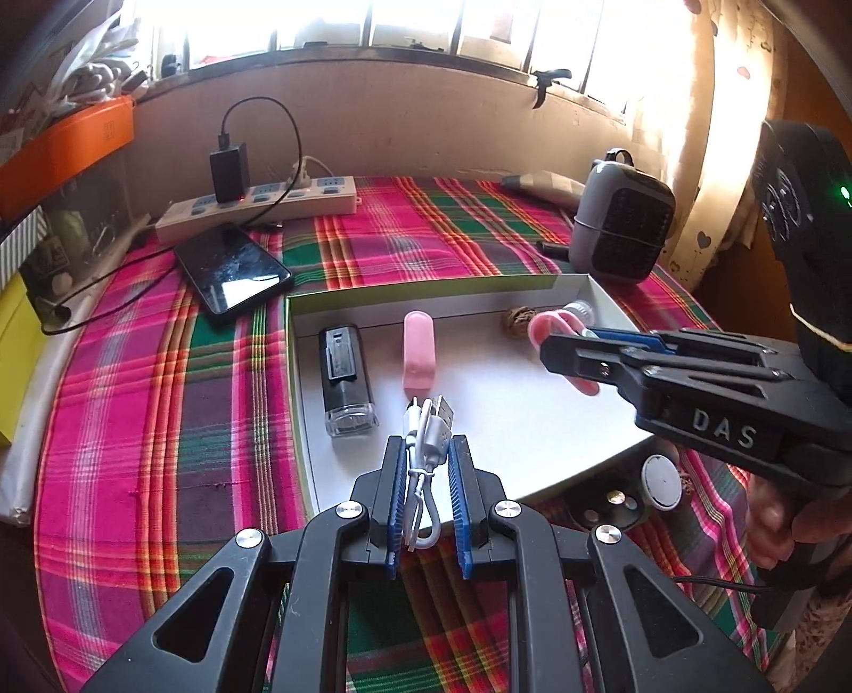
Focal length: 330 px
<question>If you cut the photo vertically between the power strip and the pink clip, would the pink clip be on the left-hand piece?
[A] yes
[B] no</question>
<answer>[B] no</answer>
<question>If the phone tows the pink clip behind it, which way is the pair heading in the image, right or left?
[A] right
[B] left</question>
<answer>[B] left</answer>
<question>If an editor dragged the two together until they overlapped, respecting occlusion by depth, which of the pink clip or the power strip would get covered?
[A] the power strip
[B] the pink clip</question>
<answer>[A] the power strip</answer>
